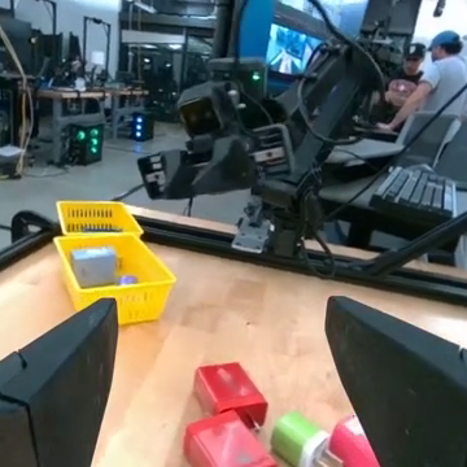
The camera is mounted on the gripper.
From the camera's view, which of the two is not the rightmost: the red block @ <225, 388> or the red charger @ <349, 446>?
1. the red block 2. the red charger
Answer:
1. the red block
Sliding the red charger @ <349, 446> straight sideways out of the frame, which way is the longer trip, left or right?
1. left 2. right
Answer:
1. left
